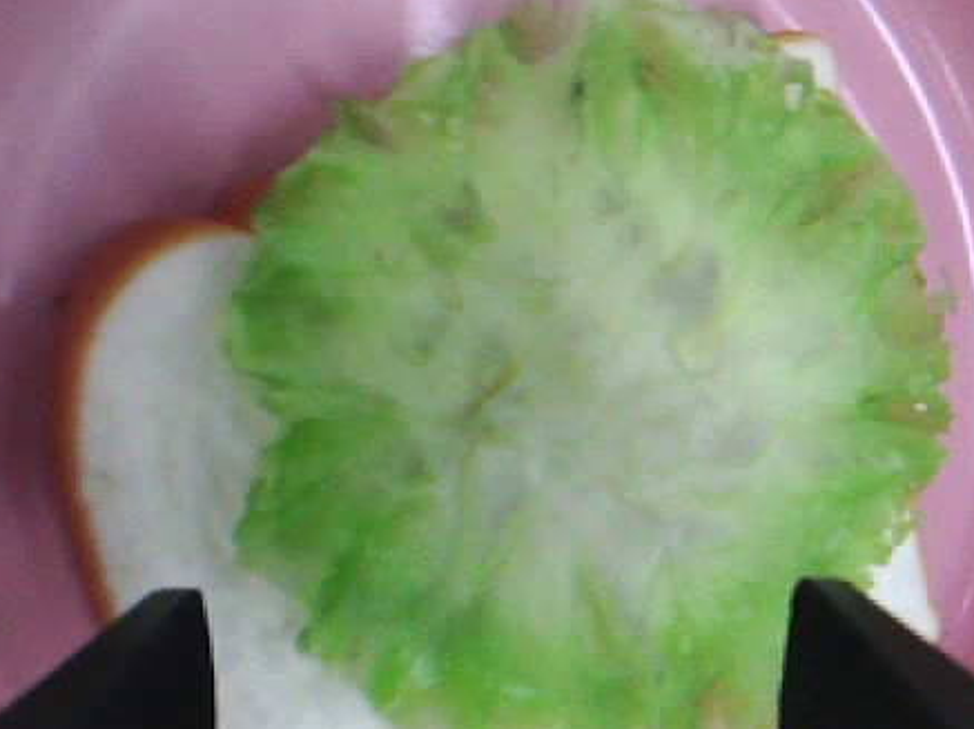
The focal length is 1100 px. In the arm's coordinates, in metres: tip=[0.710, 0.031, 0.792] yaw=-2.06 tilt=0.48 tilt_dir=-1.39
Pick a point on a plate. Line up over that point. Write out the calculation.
Plate: at (105, 54)
Going straight down, the gripper lands at: (403, 591)
Gap right in the picture ≈ -0.035 m
Gap up in the picture ≈ 0.071 m
Picture right, in the arm's axes = (cos(yaw), sin(yaw)) = (cos(-2.06), sin(-2.06)) = (-0.470, -0.883)
Picture up, in the arm's axes = (-sin(yaw), cos(yaw)) = (0.883, -0.470)
Move = gap right × picture right + gap up × picture up = -0.035 × (-0.470, -0.883) + 0.071 × (0.883, -0.470) = (0.079, -0.002) m
Goal = tip + move = (0.710, 0.031) + (0.079, -0.002) = (0.789, 0.029) m
Length of the move = √(0.079² + (-0.002)²) = 0.079 m
Lined up to begin with (within 0.02 m)? 0.079 ≥ 0.02, so no
